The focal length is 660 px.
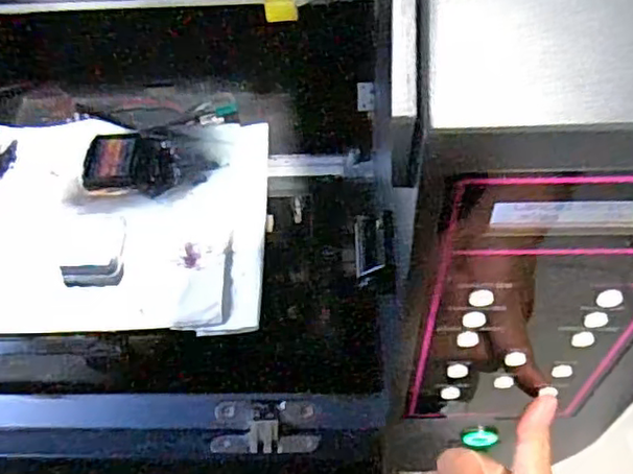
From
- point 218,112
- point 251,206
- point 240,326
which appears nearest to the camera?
point 240,326

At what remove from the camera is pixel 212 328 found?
0.42m

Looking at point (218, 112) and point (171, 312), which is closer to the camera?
point (171, 312)

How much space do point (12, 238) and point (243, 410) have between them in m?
0.20

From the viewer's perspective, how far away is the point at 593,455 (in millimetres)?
1329

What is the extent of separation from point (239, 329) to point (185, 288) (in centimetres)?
4.8

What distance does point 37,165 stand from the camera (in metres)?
0.51

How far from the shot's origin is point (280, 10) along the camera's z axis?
0.45 m

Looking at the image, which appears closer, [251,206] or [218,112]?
[251,206]

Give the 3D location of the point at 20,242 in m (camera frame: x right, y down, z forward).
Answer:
(-0.206, 0.004, 0.460)

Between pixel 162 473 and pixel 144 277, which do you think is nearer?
pixel 144 277

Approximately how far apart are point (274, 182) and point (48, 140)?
181 millimetres

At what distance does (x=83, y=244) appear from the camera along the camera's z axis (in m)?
0.45

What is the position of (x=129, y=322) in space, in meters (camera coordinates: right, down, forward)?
(-0.119, 0.054, 0.420)

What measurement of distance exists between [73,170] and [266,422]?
0.24 meters

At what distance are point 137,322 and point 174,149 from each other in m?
0.14

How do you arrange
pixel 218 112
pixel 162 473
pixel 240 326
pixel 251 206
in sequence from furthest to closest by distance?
pixel 162 473 → pixel 218 112 → pixel 251 206 → pixel 240 326

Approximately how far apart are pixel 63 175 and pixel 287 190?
17.7 centimetres

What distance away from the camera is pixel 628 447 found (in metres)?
1.35

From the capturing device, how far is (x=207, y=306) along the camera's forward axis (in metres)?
0.43

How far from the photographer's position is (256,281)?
1.437ft

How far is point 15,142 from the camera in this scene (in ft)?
1.71

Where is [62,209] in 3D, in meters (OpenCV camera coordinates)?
(-0.180, -0.020, 0.468)
